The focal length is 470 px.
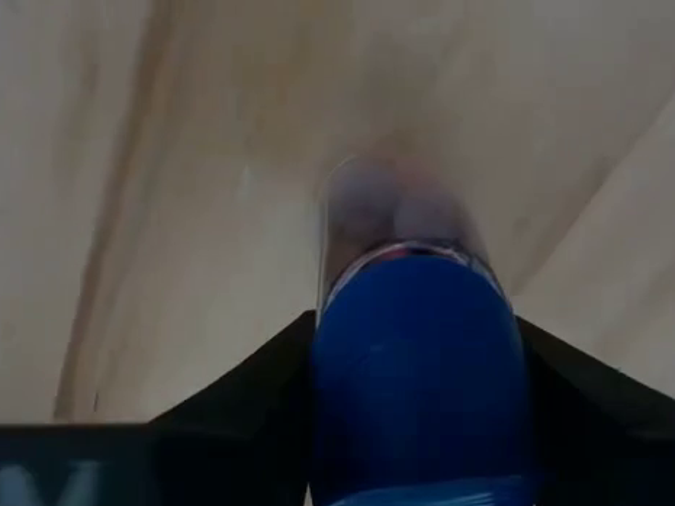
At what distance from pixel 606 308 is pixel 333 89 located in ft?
0.445

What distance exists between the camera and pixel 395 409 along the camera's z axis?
0.071 meters

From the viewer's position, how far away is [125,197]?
0.138 metres

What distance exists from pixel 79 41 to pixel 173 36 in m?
0.022

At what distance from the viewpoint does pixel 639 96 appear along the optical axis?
0.443ft

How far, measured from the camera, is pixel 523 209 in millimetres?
151

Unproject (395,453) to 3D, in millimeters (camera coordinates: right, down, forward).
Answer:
(9, 30, 69)

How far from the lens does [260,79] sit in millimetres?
125

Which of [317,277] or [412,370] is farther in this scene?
[317,277]

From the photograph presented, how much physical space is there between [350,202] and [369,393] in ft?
0.264

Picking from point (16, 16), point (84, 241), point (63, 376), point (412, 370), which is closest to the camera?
point (412, 370)

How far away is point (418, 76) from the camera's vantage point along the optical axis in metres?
0.127

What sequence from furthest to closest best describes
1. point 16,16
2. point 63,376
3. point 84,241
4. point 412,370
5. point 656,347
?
point 656,347
point 63,376
point 84,241
point 16,16
point 412,370

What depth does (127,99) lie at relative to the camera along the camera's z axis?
4.89 inches

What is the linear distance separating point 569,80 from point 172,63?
0.109 metres

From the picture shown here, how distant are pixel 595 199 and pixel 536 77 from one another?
0.049 m

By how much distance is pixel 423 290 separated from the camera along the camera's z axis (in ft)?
0.253

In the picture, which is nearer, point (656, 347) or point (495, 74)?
point (495, 74)

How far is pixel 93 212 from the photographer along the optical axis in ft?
0.456

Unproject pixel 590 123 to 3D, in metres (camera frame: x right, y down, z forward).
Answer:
(0.077, -0.040, 0.138)

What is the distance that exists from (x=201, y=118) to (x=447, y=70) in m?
0.068

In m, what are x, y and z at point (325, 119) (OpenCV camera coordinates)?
(-0.003, -0.037, 0.131)

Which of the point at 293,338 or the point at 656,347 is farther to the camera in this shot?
the point at 656,347
